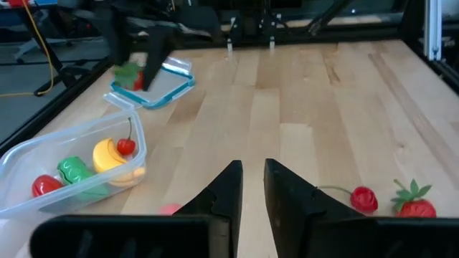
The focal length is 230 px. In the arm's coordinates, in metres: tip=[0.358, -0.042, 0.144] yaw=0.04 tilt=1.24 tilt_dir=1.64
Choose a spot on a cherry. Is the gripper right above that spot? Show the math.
Cherry: pixel (363, 198)
Spot straight below the gripper: below the picture
Error right in the picture ≈ 0.116 m
Error up in the picture ≈ 0.068 m
Picture right, in the arm's axes = (cos(yaw), sin(yaw)) = (cos(0.04), sin(0.04)) = (0.999, 0.040)
Picture up, in the arm's axes = (-sin(yaw), cos(yaw)) = (-0.040, 0.999)
Move = error right × picture right + error up × picture up = 0.116 × (0.999, 0.040) + 0.068 × (-0.040, 0.999) = (0.113, 0.073) m
Target = tip + move = (0.358, -0.042) + (0.113, 0.073) = (0.471, 0.031) m
Length of the move = √(0.113² + 0.073²) = 0.135 m
Lined up (within 0.02 m)? 0.135 ≥ 0.02, so no
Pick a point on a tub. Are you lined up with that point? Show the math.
Tub: pixel (72, 168)
Spot straight below the gripper: below the picture
Error right in the picture ≈ -0.226 m
Error up in the picture ≈ 0.126 m
Picture right, in the arm's axes = (cos(yaw), sin(yaw)) = (cos(0.04), sin(0.04)) = (0.999, 0.040)
Picture up, in the arm's axes = (-sin(yaw), cos(yaw)) = (-0.040, 0.999)
Move = error right × picture right + error up × picture up = -0.226 × (0.999, 0.040) + 0.126 × (-0.040, 0.999) = (-0.231, 0.117) m
Target = tip + move = (0.358, -0.042) + (-0.231, 0.117) = (0.127, 0.075) m
Length of the move = √((-0.231)² + 0.117²) = 0.259 m
Lined up (within 0.02 m)? 0.259 ≥ 0.02, so no
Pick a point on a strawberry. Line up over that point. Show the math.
Strawberry: pixel (414, 204)
Spot straight below the gripper: below the picture
Error right in the picture ≈ 0.153 m
Error up in the picture ≈ 0.052 m
Picture right, in the arm's axes = (cos(yaw), sin(yaw)) = (cos(0.04), sin(0.04)) = (0.999, 0.040)
Picture up, in the arm's axes = (-sin(yaw), cos(yaw)) = (-0.040, 0.999)
Move = error right × picture right + error up × picture up = 0.153 × (0.999, 0.040) + 0.052 × (-0.040, 0.999) = (0.151, 0.058) m
Target = tip + move = (0.358, -0.042) + (0.151, 0.058) = (0.509, 0.016) m
Length of the move = √(0.151² + 0.058²) = 0.162 m
Already lined up (within 0.02 m)? 0.162 ≥ 0.02, so no
